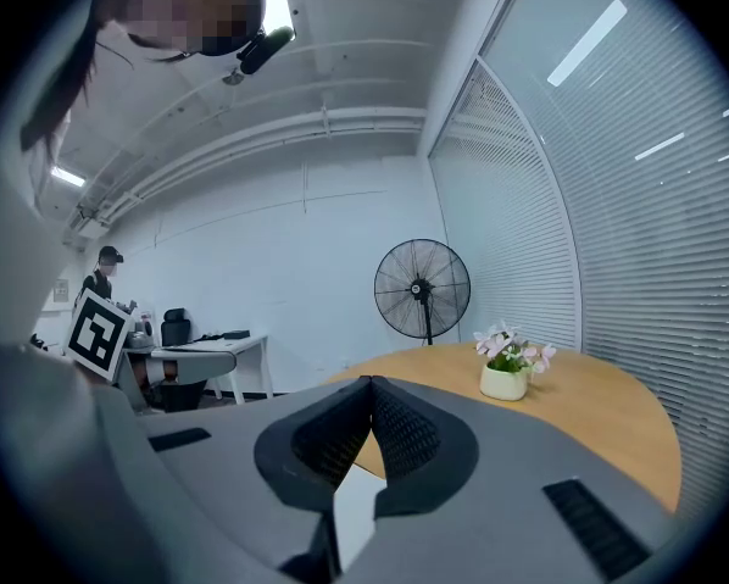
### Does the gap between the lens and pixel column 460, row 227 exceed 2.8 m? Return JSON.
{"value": false}

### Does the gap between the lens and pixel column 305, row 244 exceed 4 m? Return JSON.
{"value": false}

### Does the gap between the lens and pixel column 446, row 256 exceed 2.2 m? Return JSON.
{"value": false}

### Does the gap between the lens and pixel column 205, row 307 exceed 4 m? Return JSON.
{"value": false}

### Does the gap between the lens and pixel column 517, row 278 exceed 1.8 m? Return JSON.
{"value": false}

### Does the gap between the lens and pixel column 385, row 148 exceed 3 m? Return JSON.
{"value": false}

